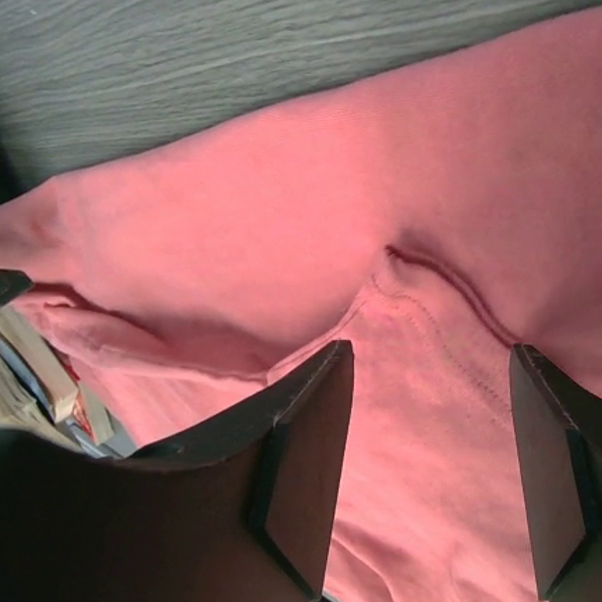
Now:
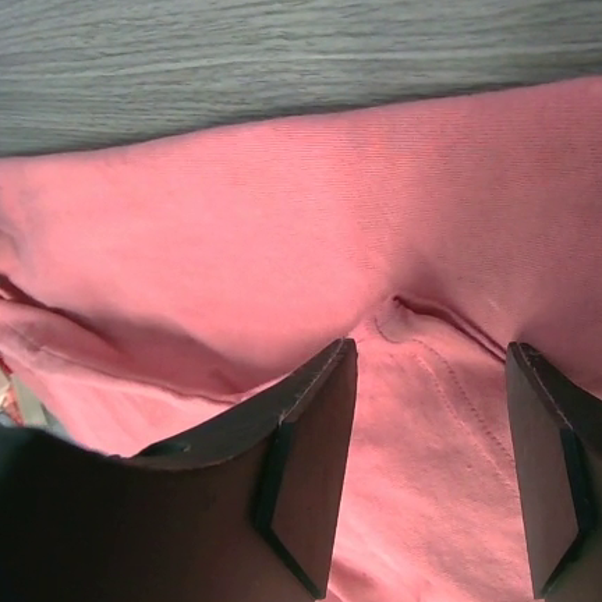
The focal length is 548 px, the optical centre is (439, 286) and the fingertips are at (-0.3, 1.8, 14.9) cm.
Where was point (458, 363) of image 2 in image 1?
[447, 319]
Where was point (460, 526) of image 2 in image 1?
[468, 475]
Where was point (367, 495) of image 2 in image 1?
[383, 454]
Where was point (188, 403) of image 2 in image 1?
[223, 383]
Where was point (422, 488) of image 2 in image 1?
[429, 442]
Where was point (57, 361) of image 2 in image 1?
[115, 356]
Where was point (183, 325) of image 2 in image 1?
[221, 311]
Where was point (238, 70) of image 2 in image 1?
[254, 64]
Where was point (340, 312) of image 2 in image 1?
[353, 280]
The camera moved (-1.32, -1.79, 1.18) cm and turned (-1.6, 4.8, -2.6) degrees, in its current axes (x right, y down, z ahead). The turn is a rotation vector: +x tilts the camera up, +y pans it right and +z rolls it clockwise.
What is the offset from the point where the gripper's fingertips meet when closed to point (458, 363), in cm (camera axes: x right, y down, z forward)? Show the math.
Match in image 1: (447, 319)
Lens distortion: small
Without the rotation = (447, 319) rotated by (1.6, -4.8, 2.6) degrees = (400, 303)
Parallax in y = 303 − 363 = -60 px
Pixels from centre = 303 − 286 = 17 px
Depth = (focal length × move down − pixels from centre × move ahead) / parallax = (548 × (-1.79) − 17 × 1.18) / (-60) = (-980.92 − 20.06) / (-60) = -1000.98 / (-60) = 16.7 cm
Right of the camera = (x − centre x) × depth / focal length = (458 − 439) × 16.7 / 548 = 0.6 cm
Down from the camera = (y − centre y) × depth / focal length = (363 − 286) × 16.7 / 548 = 2.3 cm
Offset = (right, down, depth) − fingertips = (0.6, 2.3, 16.7) − (-0.3, 1.8, 14.9) = (0.9, 0.5, 1.8) cm
Between the fingers? maybe
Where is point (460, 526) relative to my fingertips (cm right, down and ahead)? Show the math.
Match in image 1: (468, 475)
Lens distortion: small
Without the rotation = (468, 475) rotated by (1.6, -4.8, 2.6) degrees = (414, 458)
Parallax in y = 458 − 526 = -68 px
Pixels from centre = 458 − 286 = 172 px
Depth = (focal length × move down − pixels from centre × move ahead) / parallax = (548 × (-1.79) − 172 × 1.18) / (-68) = (-980.92 − 202.96) / (-68) = -1183.88 / (-68) = 17.4 cm
Right of the camera = (x − centre x) × depth / focal length = (460 − 439) × 17.4 / 548 = 0.7 cm
Down from the camera = (y − centre y) × depth / focal length = (526 − 286) × 17.4 / 548 = 7.6 cm
Offset = (right, down, depth) − fingertips = (0.7, 7.6, 17.4) − (-0.3, 1.8, 14.9) = (1.0, 5.8, 2.5) cm
Between the fingers? no
